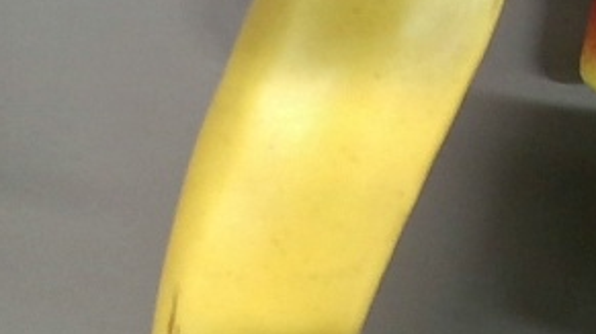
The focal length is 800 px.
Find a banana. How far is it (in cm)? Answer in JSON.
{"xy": [375, 9], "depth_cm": 11.4}
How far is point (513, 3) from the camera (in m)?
0.42
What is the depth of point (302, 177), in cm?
12.0
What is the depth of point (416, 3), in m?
0.11
